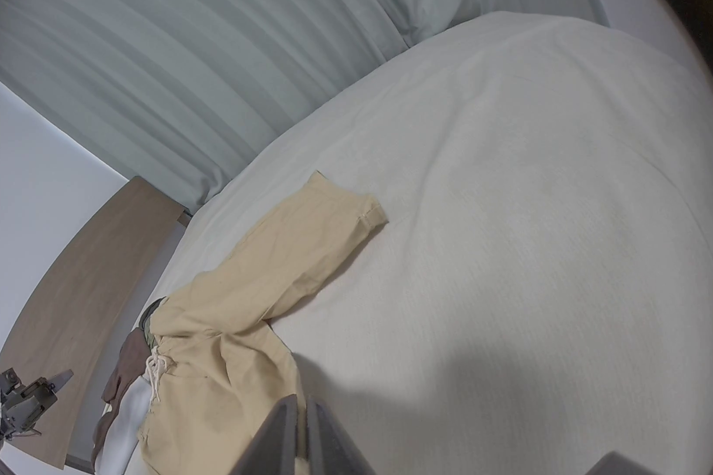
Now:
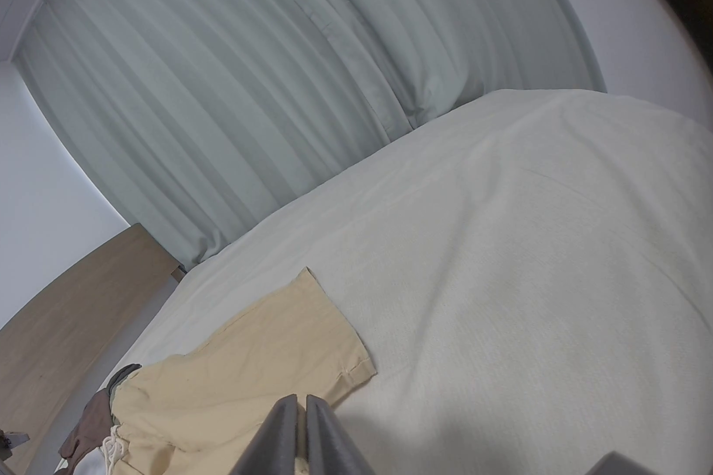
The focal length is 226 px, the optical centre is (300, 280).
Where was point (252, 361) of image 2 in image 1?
[279, 246]
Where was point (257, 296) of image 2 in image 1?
[272, 206]
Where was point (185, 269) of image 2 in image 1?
[190, 212]
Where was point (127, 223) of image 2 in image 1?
[126, 178]
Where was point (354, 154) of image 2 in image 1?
[350, 75]
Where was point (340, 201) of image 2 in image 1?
[340, 117]
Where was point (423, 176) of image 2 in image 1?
[419, 85]
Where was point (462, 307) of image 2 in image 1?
[453, 167]
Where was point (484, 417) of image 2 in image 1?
[478, 229]
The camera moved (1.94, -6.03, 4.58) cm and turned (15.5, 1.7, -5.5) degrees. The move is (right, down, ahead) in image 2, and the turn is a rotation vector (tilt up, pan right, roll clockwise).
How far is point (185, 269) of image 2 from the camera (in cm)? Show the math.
Same point in image 1: (190, 212)
Lens distortion: too large to triangulate
Depth ≈ 138.2 cm
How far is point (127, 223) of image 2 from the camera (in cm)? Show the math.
Same point in image 1: (126, 178)
Lens distortion: too large to triangulate
Depth ≈ 121.0 cm
